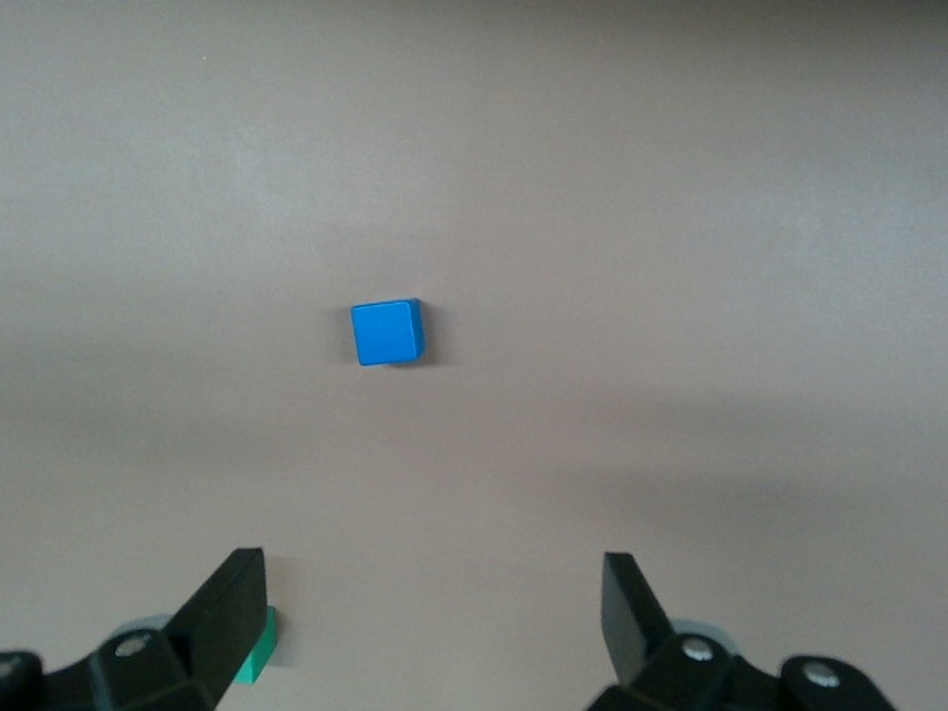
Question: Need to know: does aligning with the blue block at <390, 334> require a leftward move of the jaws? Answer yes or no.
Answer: Yes.

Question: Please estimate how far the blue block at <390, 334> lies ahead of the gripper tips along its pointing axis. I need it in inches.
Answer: About 12.0 in.

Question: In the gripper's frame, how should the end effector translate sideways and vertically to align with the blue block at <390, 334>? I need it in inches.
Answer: Left 2.2 in and up 1.7 in.

